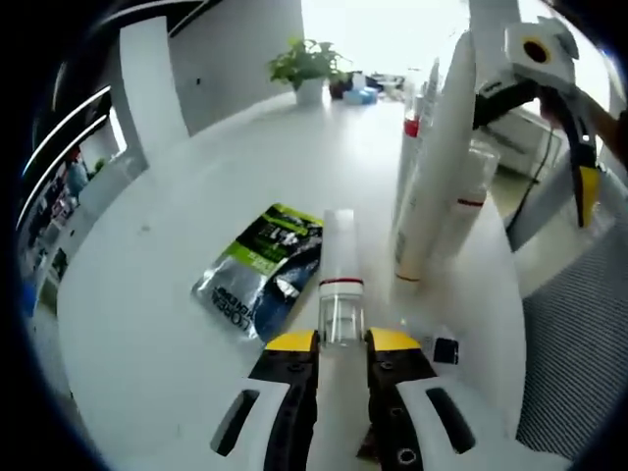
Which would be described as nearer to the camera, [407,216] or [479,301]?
[407,216]

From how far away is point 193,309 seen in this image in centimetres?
17.0

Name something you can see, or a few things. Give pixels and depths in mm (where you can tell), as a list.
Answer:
- red collar (411, 128): 113 mm
- small clear-capped bottle (468, 206)
- tall white tube (436, 177): 78 mm
- small white bottle (340, 279): 128 mm
- potted plant (309, 69): 653 mm

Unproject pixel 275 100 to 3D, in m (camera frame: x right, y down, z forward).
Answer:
(-0.373, -0.892, 1.058)

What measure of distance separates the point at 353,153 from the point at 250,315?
12.66 inches

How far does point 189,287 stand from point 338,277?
0.177m

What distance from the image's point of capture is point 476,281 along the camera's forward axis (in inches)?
6.62

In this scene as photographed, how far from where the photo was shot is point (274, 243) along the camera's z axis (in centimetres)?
21.7

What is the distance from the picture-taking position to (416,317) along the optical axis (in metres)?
0.154

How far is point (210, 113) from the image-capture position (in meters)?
2.038

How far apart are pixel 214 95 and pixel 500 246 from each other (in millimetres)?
3102

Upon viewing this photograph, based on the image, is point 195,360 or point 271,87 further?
point 271,87

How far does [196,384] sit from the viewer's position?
0.391 ft

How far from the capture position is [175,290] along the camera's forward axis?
0.608 feet

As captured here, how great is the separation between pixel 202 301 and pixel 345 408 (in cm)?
16.6

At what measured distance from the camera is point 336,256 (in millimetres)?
142

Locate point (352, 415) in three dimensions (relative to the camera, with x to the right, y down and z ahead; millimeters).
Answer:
(13, 121, 107)

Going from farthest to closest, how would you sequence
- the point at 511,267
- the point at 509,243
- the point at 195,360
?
1. the point at 509,243
2. the point at 511,267
3. the point at 195,360
